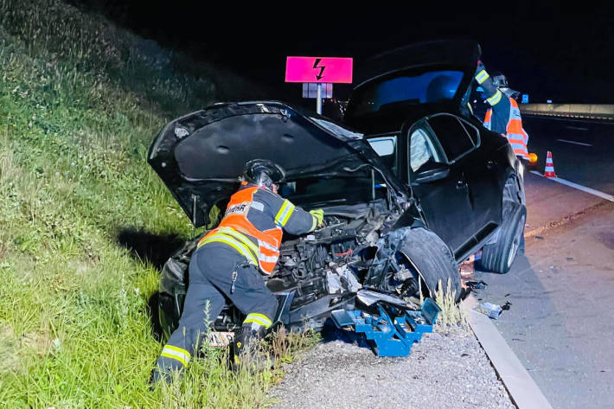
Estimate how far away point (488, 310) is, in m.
5.938
